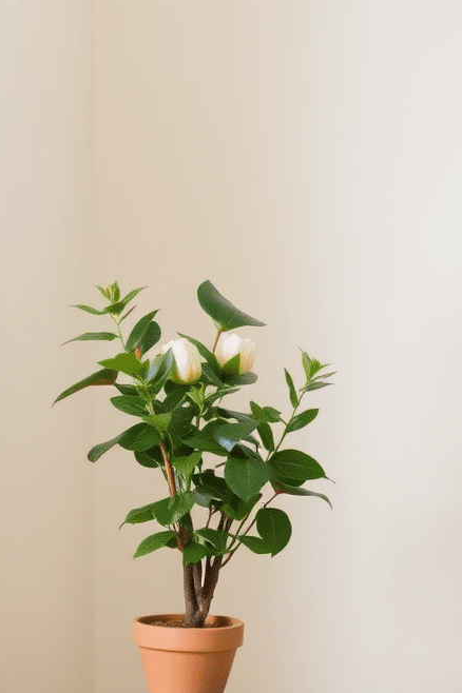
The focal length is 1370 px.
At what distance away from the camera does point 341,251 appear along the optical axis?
2094mm

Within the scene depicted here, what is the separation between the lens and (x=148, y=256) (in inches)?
86.9

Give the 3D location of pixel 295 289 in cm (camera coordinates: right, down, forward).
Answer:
(10, -9, 212)

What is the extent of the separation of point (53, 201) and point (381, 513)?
0.68 meters

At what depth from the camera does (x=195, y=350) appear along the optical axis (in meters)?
1.60

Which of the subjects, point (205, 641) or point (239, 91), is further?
point (239, 91)

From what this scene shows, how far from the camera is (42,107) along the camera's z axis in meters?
2.09

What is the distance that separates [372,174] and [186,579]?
2.51 ft

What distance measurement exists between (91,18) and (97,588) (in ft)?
2.97

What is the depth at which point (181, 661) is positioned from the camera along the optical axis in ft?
5.11

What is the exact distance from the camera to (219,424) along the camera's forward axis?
156 centimetres

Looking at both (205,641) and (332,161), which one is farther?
(332,161)

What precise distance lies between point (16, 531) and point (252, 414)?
473 mm

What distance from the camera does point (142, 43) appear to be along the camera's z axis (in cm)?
223

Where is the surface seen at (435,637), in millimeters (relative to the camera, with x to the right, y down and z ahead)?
(304, 433, 1998)

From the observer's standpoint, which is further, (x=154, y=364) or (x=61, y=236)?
(x=61, y=236)

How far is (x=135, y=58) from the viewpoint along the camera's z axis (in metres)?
2.23

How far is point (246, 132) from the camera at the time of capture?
7.10 feet

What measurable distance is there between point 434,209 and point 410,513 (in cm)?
45

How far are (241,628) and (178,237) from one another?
77 centimetres

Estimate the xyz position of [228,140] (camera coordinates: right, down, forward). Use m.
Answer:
(0.00, -0.32, 2.17)
